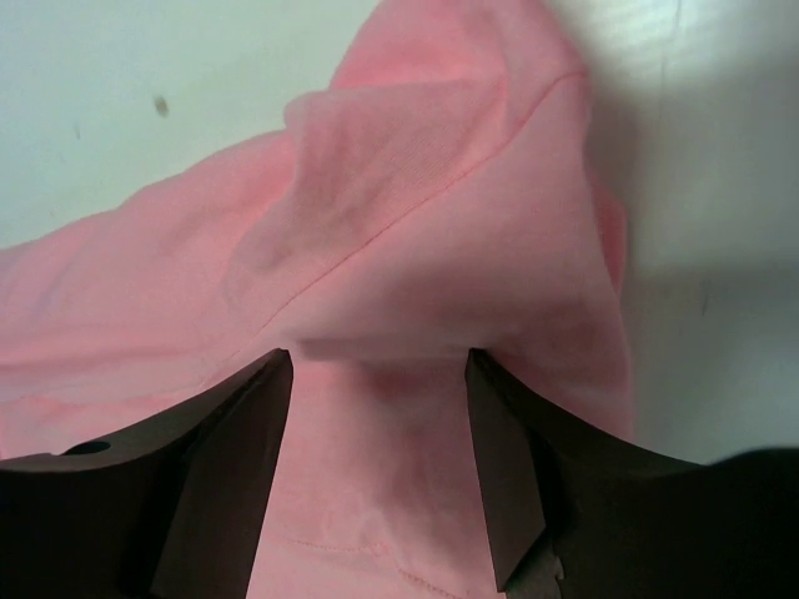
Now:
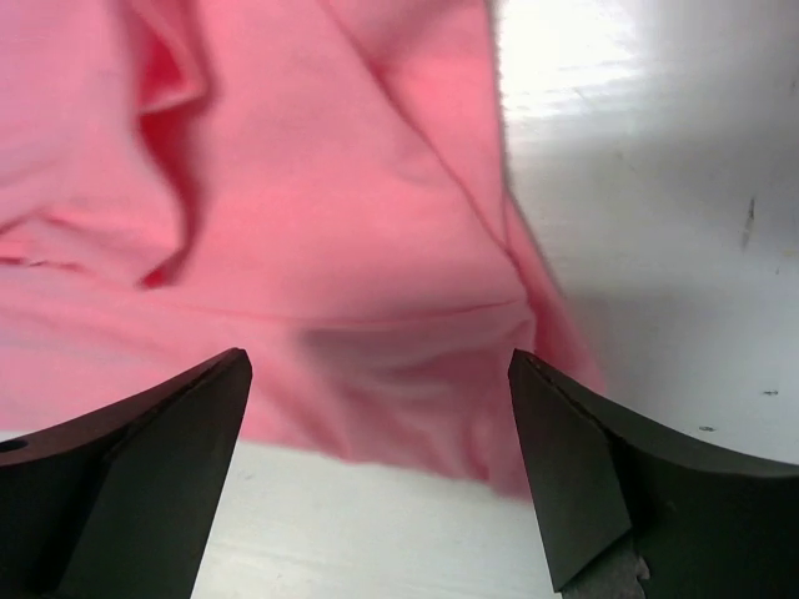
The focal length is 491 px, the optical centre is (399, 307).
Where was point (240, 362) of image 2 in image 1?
on the gripper
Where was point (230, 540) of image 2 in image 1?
out of view
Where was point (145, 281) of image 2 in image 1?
hidden
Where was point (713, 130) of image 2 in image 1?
out of view
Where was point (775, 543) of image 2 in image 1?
on the gripper
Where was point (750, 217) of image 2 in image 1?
out of view
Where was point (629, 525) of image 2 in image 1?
on the gripper
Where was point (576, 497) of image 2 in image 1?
on the gripper
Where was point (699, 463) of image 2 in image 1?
on the gripper
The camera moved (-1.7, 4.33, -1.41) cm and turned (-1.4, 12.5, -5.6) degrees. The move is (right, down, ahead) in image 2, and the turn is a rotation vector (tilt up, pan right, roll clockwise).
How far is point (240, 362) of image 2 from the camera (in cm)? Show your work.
Match in image 1: it moves with the camera, so can't triangulate
Estimated depth: about 14.1 cm
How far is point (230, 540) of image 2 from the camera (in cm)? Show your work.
Match in image 1: out of view, so can't triangulate
Estimated depth: about 25.3 cm
